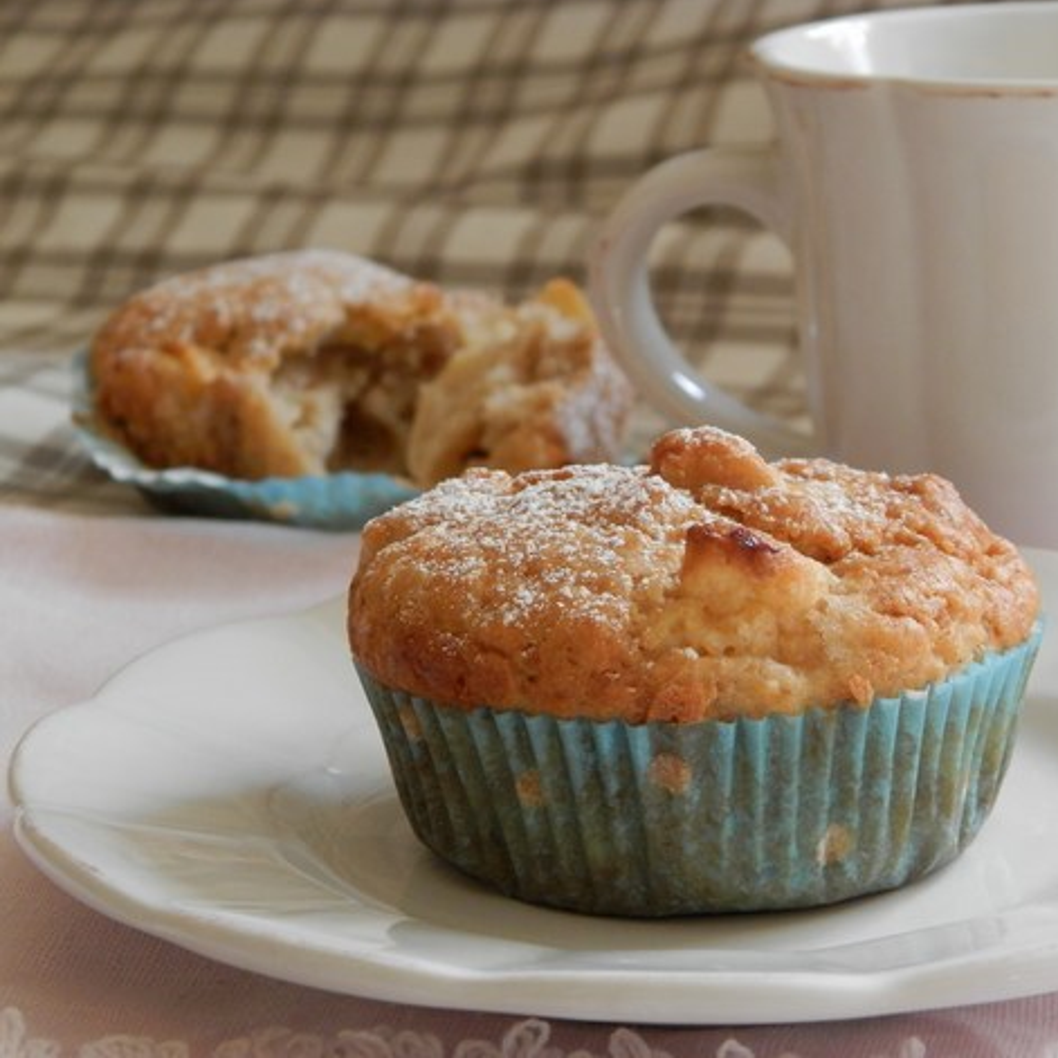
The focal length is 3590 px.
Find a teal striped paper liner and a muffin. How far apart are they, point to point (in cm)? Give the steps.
Teal striped paper liner: pixel (708, 796), depth ≈ 37.8 cm
Muffin: pixel (692, 679), depth ≈ 37.2 cm
Offset across the image ≈ 1.3 cm
Depth offset = 37.8 − 37.2 = 0.6 cm
Straight-line distance = √(offset across the image² + depth offset²) = √(1.3² + 0.6²) = 1.4 cm
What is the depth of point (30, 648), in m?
0.481
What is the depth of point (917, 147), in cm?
48.2
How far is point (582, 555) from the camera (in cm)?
38.4
